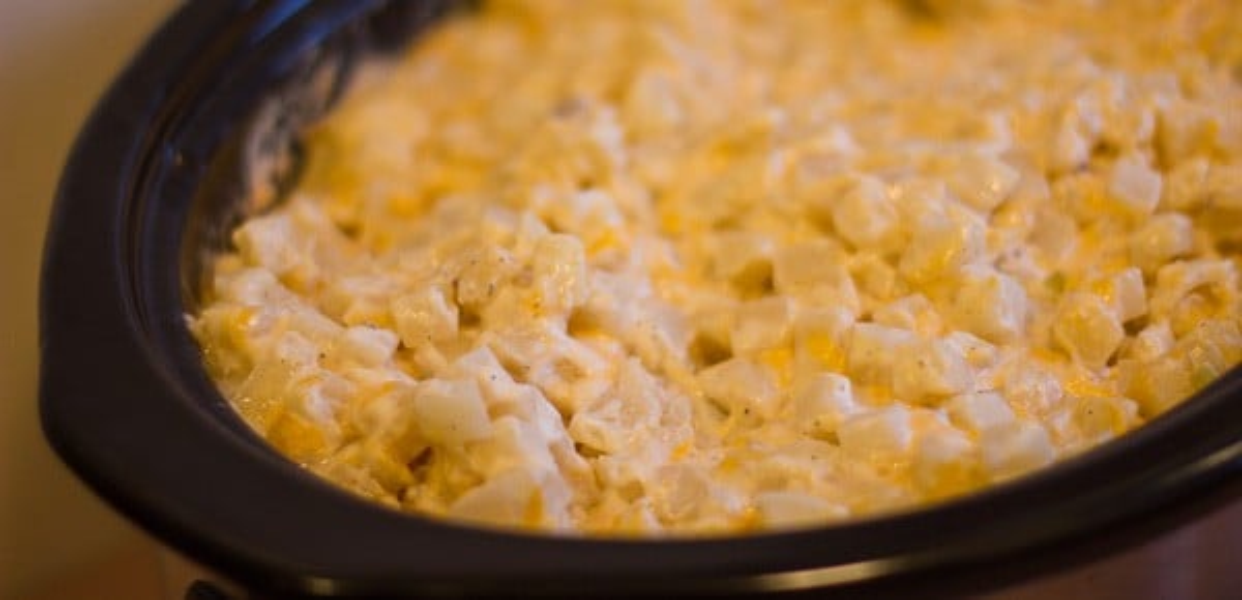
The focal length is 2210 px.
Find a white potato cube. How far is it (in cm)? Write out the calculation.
Pixel: (795, 510)
Endpoints: (756, 505), (847, 514)
Apparent size = √((847 − 756)² + (514 − 505)²) = 91 px
True size ≈ 1.3 cm
Distance = focal length × true size ÷ apparent size = 2210 × 1.3 ÷ 91 = 31.6 cm
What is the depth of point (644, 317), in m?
0.368
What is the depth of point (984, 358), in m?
0.350
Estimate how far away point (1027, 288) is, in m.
0.369
